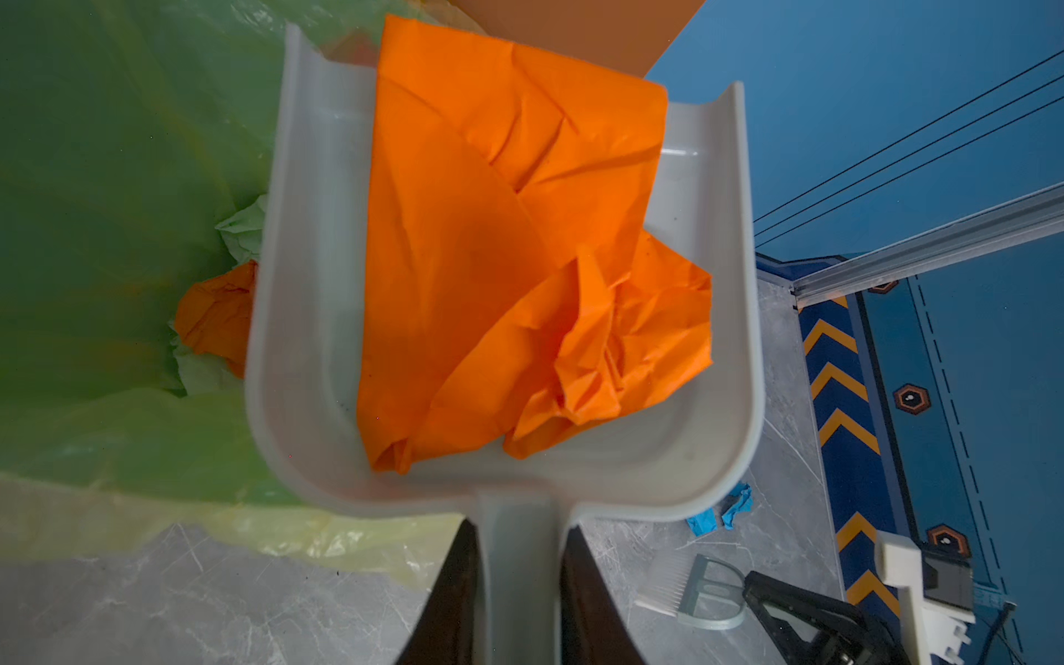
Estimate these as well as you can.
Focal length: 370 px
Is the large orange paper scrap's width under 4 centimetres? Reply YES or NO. NO
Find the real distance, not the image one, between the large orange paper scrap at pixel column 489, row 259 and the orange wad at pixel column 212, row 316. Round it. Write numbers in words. twenty-seven centimetres
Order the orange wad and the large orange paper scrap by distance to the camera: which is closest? the large orange paper scrap
